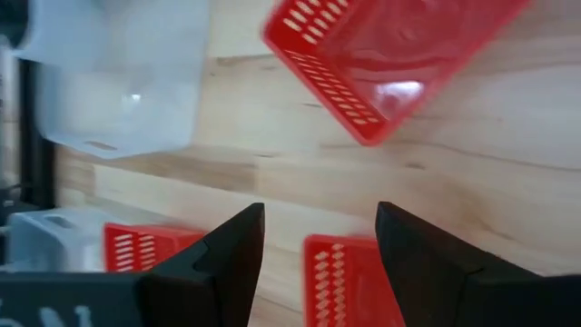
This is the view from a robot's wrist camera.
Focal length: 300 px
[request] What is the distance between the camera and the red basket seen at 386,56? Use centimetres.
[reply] 23.7 cm
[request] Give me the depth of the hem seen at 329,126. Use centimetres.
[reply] Hem not visible
